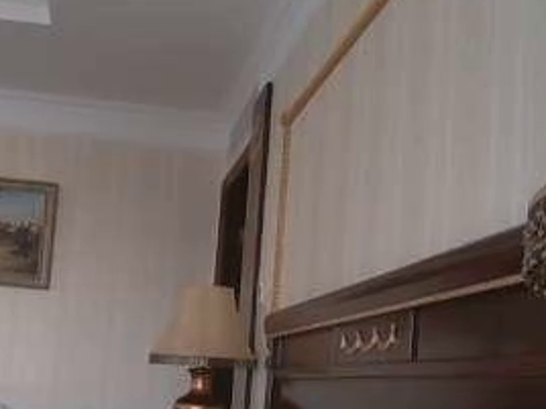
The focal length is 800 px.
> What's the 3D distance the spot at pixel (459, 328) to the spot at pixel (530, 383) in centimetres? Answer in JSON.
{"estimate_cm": 26}
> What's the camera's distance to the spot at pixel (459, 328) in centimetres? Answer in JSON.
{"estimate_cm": 141}
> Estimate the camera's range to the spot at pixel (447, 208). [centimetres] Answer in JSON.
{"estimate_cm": 162}
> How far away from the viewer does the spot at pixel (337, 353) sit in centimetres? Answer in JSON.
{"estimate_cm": 204}
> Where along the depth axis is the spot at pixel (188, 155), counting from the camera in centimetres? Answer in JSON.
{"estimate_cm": 462}
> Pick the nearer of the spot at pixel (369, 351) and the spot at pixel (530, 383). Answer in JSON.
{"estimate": "spot at pixel (530, 383)"}
